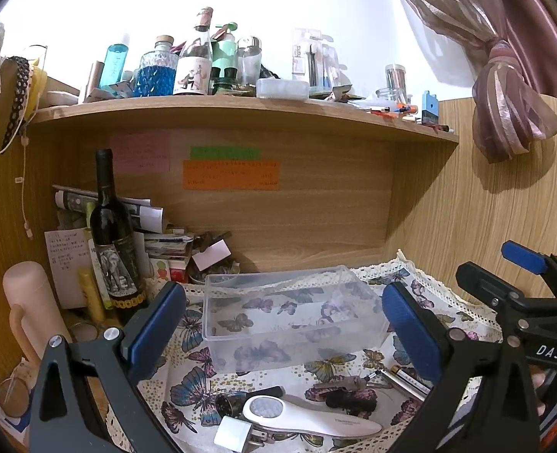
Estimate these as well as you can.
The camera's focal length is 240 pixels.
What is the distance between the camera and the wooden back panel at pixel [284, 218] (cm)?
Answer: Approximately 54.3 centimeters.
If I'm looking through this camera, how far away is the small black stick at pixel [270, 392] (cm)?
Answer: Approximately 24.1 centimeters.
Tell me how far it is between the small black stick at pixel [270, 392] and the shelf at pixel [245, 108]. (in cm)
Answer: Approximately 35.1 centimeters.
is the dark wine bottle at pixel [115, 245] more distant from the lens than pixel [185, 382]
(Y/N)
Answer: Y.
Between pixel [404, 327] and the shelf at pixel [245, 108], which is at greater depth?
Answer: The shelf at pixel [245, 108].
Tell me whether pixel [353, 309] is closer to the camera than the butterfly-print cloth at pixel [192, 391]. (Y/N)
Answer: N.
